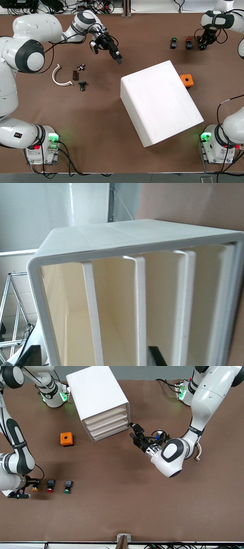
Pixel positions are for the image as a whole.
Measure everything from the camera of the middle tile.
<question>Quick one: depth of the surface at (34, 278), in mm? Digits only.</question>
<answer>233</answer>
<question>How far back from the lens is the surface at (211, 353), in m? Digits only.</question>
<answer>0.371</answer>
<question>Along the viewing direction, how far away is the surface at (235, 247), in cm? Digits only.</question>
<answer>29.8</answer>
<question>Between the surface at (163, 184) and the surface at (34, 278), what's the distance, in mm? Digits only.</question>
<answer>426</answer>
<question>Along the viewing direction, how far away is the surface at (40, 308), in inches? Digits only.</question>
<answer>9.8</answer>
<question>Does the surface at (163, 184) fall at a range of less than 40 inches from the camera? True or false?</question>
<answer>True.</answer>
